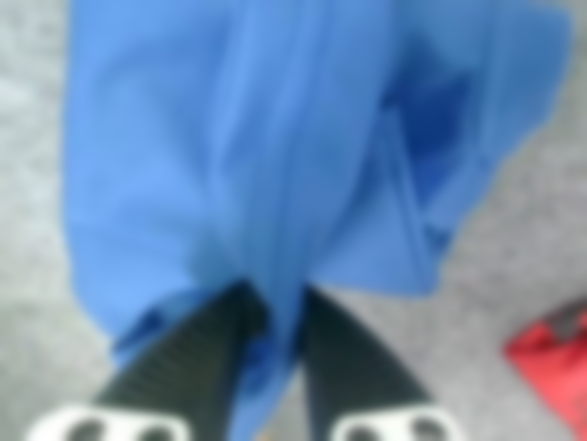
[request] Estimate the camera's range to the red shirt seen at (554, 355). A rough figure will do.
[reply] It's about 8 in away.
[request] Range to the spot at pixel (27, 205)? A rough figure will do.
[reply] 8 in, roughly.
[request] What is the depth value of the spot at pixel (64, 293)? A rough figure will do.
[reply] 9 in.
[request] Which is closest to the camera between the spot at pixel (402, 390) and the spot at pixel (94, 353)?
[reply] Pretty sure it's the spot at pixel (402, 390).
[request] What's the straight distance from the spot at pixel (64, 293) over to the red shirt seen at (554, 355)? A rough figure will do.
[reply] Around 10 in, point to point.
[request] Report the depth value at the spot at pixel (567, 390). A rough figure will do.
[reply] Roughly 8 in from the viewpoint.
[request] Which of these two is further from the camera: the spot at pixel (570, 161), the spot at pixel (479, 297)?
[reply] the spot at pixel (479, 297)
